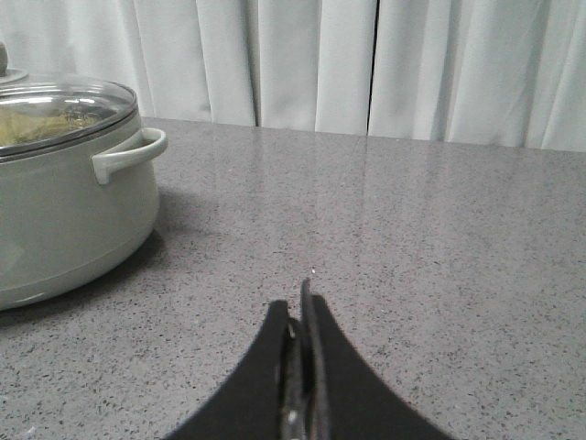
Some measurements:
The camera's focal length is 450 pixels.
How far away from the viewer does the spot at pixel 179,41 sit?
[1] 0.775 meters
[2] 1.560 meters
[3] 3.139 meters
[1] 0.775 meters
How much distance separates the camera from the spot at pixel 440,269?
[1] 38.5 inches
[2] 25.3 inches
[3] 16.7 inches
[3] 16.7 inches
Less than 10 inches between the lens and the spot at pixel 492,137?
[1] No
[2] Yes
[1] No
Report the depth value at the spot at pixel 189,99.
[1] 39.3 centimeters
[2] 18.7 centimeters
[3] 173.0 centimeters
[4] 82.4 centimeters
[4] 82.4 centimeters
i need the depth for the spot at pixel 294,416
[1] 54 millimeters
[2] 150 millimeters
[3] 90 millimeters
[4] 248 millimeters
[3] 90 millimeters
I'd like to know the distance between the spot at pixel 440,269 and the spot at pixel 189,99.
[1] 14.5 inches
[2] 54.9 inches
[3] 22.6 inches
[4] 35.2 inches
[3] 22.6 inches
